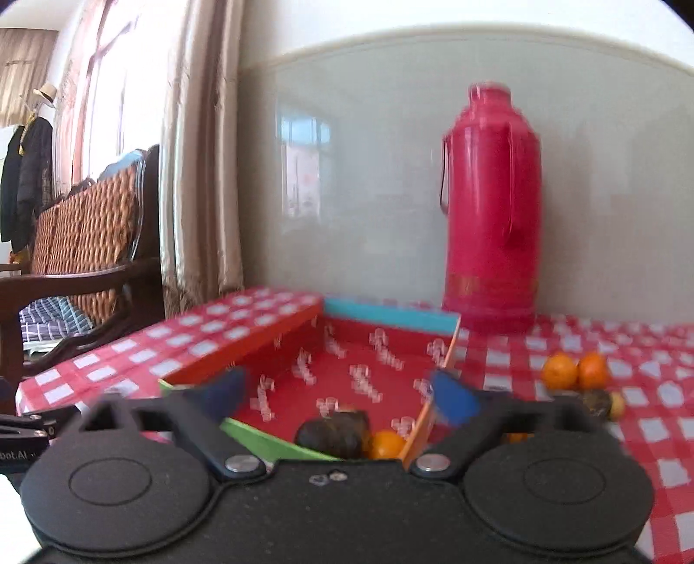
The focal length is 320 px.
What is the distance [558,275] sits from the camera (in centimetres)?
43.5

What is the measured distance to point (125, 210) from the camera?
66.5 cm

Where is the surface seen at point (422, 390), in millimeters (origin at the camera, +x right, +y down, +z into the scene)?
(72, 84, 265)

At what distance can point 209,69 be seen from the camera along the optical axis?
535 mm

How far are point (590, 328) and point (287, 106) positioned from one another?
677mm

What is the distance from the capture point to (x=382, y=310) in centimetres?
33.3

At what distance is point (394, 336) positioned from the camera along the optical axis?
33.0 centimetres

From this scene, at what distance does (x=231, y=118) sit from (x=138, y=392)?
561 millimetres

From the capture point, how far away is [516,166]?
0.292 meters

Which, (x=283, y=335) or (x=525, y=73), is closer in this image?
(x=283, y=335)

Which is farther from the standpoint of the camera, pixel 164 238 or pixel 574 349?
pixel 164 238

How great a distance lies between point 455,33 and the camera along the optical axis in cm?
40.5

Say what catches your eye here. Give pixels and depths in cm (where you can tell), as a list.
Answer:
- tall red thermos [495,208]: 33.8 cm
- small orange [386,445]: 16.1 cm
- dark brown fruit [336,432]
- colourful cardboard box [378,317]: 33.6 cm

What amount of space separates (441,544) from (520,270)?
15.04 inches

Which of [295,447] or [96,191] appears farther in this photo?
[96,191]

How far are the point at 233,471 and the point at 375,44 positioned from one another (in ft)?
2.160

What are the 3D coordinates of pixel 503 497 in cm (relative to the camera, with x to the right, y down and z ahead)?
(2.9, 3.5, 4.3)

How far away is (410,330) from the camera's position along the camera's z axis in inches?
12.60
